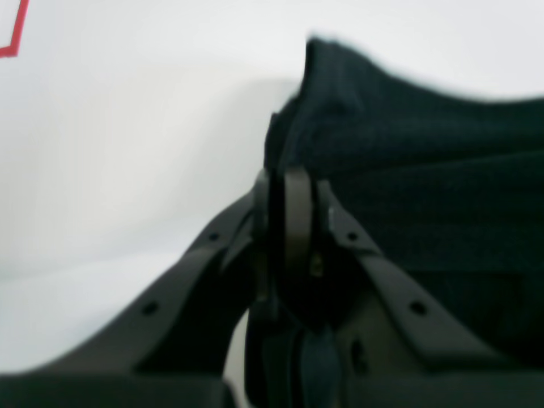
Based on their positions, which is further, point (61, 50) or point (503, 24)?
point (61, 50)

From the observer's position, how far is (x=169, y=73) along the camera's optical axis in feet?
0.741

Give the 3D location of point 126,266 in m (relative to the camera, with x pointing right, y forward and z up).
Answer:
(-0.097, 0.210, -0.041)

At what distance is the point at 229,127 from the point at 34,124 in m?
0.161

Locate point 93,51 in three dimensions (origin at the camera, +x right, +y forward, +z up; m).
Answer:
(-0.138, 0.247, 0.119)

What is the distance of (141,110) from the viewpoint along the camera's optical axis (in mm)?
226

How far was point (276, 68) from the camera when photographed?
205 mm

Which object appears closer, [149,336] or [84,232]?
[149,336]

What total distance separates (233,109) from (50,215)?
0.503ft

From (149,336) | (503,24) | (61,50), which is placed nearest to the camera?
(149,336)

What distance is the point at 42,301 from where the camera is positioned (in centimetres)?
22.0

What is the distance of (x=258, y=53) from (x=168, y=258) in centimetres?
14.9

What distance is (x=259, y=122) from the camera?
20.2 cm

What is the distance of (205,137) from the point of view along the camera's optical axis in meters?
0.210

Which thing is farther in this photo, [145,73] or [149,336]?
[145,73]

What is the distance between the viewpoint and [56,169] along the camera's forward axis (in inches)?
9.22

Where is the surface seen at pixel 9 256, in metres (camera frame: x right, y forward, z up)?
(-0.191, 0.232, -0.038)

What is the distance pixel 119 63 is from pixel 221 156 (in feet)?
0.382

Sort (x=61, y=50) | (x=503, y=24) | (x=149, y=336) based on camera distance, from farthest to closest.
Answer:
1. (x=61, y=50)
2. (x=503, y=24)
3. (x=149, y=336)

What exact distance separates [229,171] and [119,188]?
0.265 ft

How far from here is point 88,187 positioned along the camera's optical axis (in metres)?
0.225

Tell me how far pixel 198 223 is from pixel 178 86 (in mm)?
99

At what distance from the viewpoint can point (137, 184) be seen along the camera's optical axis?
217 millimetres
